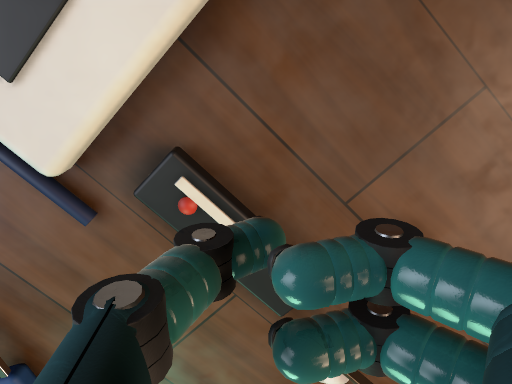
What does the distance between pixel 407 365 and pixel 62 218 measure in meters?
0.326

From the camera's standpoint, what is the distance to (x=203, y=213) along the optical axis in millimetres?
301

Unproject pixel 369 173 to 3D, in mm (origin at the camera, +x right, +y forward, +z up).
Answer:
(96, 304, 16)

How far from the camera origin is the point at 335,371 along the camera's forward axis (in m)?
0.089

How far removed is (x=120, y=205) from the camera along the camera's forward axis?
1.061 feet

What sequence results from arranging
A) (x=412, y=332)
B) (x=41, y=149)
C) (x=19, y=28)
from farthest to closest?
(x=41, y=149), (x=19, y=28), (x=412, y=332)

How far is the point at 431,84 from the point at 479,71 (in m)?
0.035

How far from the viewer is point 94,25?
23.6 centimetres

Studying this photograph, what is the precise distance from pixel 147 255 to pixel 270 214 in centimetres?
12.5

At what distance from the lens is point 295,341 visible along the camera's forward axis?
0.288 feet

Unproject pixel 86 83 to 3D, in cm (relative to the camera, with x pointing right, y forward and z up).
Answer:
(-11.8, 25.0, 7.6)

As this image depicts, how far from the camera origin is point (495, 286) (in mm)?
69

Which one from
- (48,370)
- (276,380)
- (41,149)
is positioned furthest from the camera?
(276,380)

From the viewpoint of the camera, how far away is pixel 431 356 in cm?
8.3

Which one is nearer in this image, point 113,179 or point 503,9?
point 503,9

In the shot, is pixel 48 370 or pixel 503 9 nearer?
pixel 48 370

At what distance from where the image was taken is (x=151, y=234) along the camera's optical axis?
1.094 feet

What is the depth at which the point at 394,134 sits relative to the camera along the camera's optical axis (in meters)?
0.291

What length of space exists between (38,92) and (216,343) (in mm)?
286

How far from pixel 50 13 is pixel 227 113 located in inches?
5.29

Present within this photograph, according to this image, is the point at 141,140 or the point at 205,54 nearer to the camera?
the point at 205,54

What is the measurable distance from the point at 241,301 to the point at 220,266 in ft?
0.878

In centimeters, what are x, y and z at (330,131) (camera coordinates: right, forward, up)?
(6.1, 29.2, 4.9)
